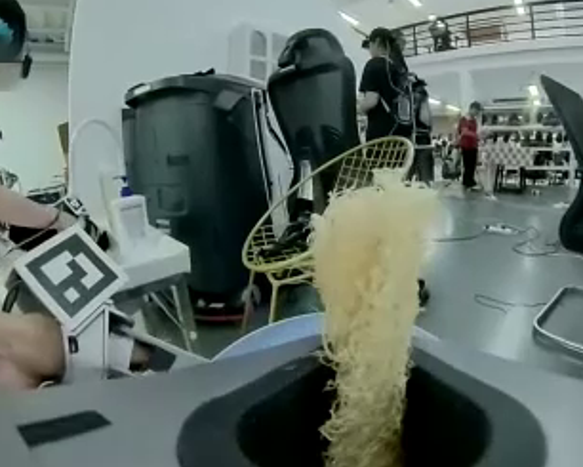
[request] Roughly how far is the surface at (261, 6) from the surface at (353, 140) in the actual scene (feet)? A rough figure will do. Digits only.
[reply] 8
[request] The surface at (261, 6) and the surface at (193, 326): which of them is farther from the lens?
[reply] surface at (261, 6)
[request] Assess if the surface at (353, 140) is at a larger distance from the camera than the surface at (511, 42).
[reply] No
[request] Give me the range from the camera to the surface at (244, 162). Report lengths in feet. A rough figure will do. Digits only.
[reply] 4
